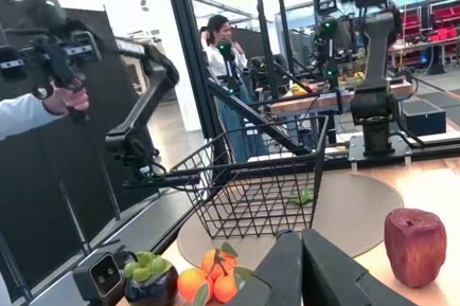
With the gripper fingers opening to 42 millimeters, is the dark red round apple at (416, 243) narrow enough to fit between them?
no

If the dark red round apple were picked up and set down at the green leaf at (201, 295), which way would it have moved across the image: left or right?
left

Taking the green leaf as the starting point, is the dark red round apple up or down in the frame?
up

